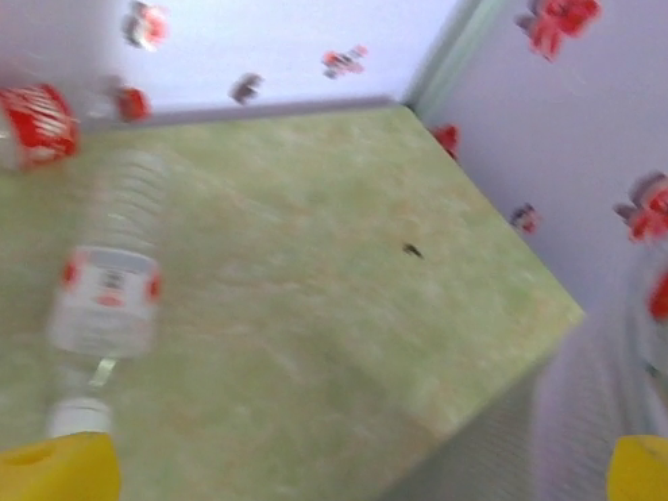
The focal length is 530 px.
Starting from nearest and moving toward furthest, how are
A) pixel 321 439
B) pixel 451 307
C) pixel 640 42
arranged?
pixel 321 439 < pixel 451 307 < pixel 640 42

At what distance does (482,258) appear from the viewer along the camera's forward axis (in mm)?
624

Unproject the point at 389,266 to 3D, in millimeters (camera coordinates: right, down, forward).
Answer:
(58, 17, 553)

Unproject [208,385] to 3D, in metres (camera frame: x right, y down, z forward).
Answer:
(-0.093, 0.100, 0.395)

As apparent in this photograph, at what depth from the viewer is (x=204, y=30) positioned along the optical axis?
517 mm

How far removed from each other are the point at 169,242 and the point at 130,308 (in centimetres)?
12.8

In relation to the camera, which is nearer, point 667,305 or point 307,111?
point 667,305

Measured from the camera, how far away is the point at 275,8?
546mm

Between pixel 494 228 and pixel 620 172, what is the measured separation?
0.167m

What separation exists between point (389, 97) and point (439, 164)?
0.471 ft

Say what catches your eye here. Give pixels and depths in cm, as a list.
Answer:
- white-cap bottle [107, 296]: 34.0 cm
- red-label bottle [33, 124]: 41.1 cm

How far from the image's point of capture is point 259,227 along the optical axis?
20.25 inches

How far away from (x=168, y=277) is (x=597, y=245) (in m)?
0.541

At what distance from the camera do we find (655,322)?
22.0 centimetres

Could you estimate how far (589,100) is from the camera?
2.131 feet

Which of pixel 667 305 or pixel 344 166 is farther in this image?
pixel 344 166

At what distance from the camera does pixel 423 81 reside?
794mm

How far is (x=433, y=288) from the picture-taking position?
0.559 metres
